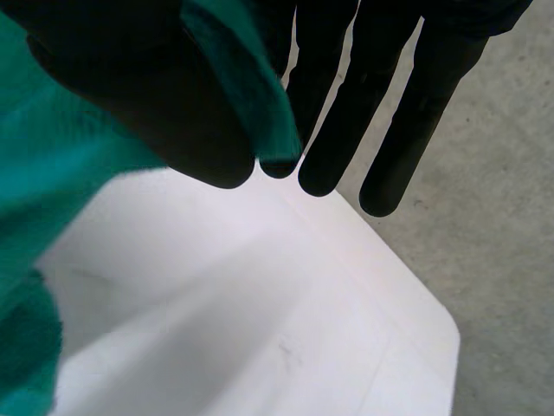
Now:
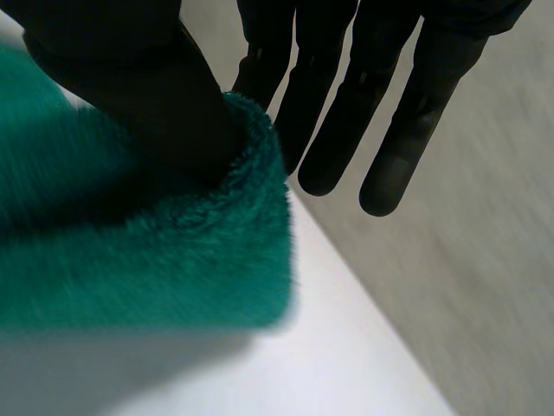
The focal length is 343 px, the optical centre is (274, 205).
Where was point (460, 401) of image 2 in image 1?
[427, 273]
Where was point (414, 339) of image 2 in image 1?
[384, 227]
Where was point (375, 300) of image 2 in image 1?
[347, 198]
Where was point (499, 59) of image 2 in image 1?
out of view
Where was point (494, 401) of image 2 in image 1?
[455, 269]
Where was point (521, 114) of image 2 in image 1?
out of view
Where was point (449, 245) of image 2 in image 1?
hidden
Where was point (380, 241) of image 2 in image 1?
hidden
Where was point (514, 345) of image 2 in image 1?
[469, 219]
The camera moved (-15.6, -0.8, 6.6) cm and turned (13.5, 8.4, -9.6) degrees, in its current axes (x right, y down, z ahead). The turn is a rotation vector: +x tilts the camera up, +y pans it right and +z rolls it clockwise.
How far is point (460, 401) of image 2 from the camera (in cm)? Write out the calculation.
Match in image 1: (427, 273)
Lens distortion: small
Corrected for the turn = (427, 273) rotated by (-13.5, -8.4, 9.6) degrees = (360, 379)
Parallax in x = 360 - 460 = -100 px
Pixels from centre = 360 - 274 = 86 px
Depth = (focal length * move right - pixels from centre * move ahead) / parallax = (343 * (-15.6) - 86 * 6.6) / (-100) = (-5350.8 - 567.6) / (-100) = -5918.4 / (-100) = 59.2 cm
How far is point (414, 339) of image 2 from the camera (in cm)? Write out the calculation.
Match in image 1: (384, 227)
Lens distortion: small
Corrected for the turn = (384, 227) rotated by (-13.5, -8.4, 9.6) degrees = (323, 323)
Parallax in x = 323 - 414 = -91 px
Pixels from centre = 323 - 274 = 49 px
Depth = (focal length * move right - pixels from centre * move ahead) / parallax = (343 * (-15.6) - 49 * 6.6) / (-91) = (-5350.8 - 323.4) / (-91) = -5674.2 / (-91) = 62.4 cm
